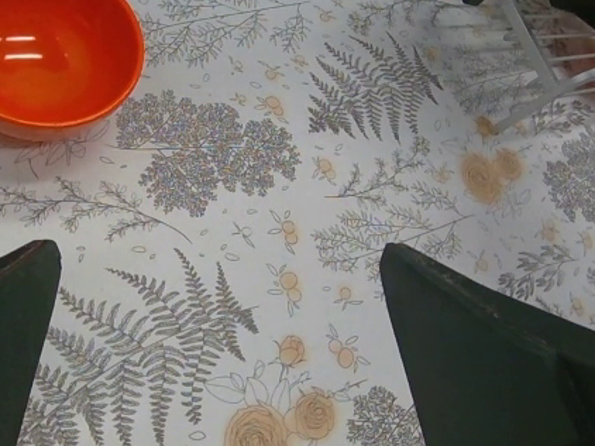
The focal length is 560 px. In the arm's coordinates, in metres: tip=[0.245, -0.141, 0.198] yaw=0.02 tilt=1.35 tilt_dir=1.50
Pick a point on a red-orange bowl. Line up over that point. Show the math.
Red-orange bowl: pixel (33, 38)
Where the gripper would land: (93, 354)
Error right in the picture ~ -0.061 m
Error up in the picture ~ 0.173 m
Picture right, in the arm's axes = (cos(yaw), sin(yaw)) = (cos(0.02), sin(0.02)) = (1.000, 0.020)
Picture up, in the arm's axes = (-sin(yaw), cos(yaw)) = (-0.020, 1.000)
Move = error right * picture right + error up * picture up = -0.061 * (1.000, 0.020) + 0.173 * (-0.020, 1.000) = (-0.064, 0.172) m
Target = tip + move = (0.245, -0.141) + (-0.064, 0.172) = (0.181, 0.031) m
Length of the move = sqrt((-0.064)**2 + 0.172**2) = 0.184 m
Lined up before the move (within 0.02 m)? 0.184 >= 0.02, so no
